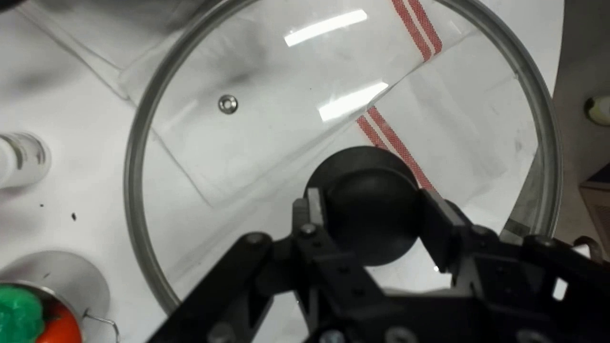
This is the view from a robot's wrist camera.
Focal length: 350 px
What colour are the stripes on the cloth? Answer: The stripes on the cloth are red.
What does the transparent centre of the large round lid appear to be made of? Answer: It appears to be made of glass.
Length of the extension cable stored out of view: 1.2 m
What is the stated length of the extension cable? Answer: The stated length of the extension cable is 1.2 m.
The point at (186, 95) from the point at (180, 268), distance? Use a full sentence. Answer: The point at (180, 268) lies at a distance from the point at (186, 95) of about 15.6 cm.
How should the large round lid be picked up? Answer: It should be gripped firmly by its central knob and lifted slowly so that it does not tip or fall.
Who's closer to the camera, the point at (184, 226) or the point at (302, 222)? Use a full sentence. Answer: Of the two, the point at (184, 226) and the point at (302, 222), the one nearest the camera is the point at (302, 222).
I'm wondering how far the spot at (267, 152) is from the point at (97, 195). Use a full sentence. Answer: distance from the point at (97, 195) to the spot at (267, 152) is roughly 14.8 cm
